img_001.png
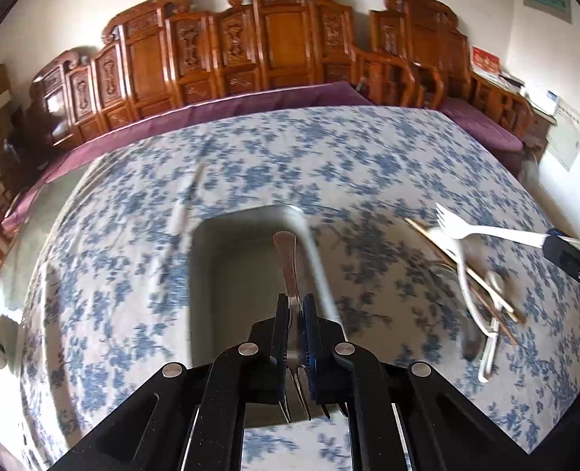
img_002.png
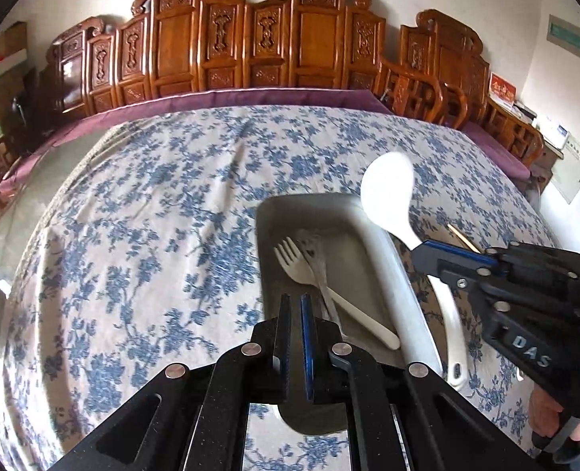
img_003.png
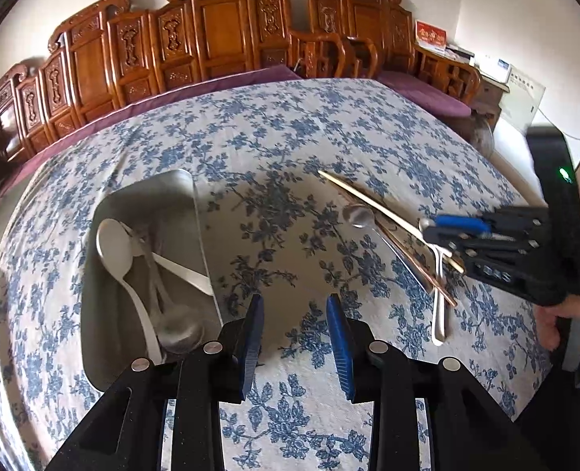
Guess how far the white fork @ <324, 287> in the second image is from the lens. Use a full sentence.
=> The distance from the camera to the white fork @ <324, 287> in the second image is 225 millimetres.
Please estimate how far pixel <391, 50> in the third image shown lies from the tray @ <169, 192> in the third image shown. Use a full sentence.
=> The distance of pixel <391, 50> in the third image shown from the tray @ <169, 192> in the third image shown is about 1556 millimetres.
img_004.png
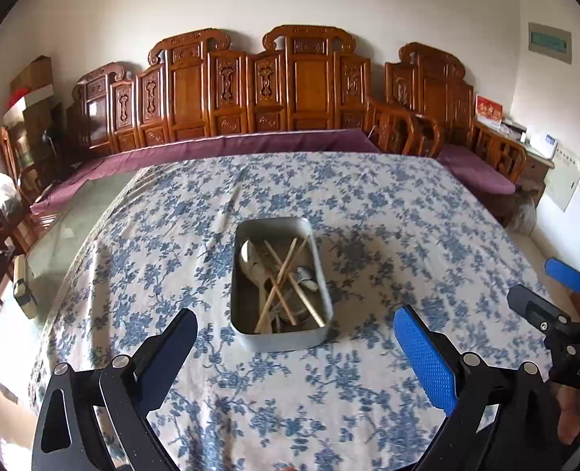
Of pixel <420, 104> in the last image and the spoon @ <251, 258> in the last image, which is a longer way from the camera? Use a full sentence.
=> Of pixel <420, 104> in the last image and the spoon @ <251, 258> in the last image, the camera is farther from pixel <420, 104> in the last image.
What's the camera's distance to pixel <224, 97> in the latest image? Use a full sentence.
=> The distance from the camera to pixel <224, 97> in the latest image is 1198 millimetres.
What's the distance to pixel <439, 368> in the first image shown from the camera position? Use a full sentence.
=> Pixel <439, 368> in the first image shown lies at roughly 187 millimetres from the camera.
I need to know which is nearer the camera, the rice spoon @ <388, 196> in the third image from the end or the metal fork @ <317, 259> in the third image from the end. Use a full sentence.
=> Of the rice spoon @ <388, 196> in the third image from the end and the metal fork @ <317, 259> in the third image from the end, the one in front from the camera's view is the rice spoon.
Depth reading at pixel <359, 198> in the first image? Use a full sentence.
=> In camera coordinates, pixel <359, 198> in the first image has a depth of 348 millimetres.
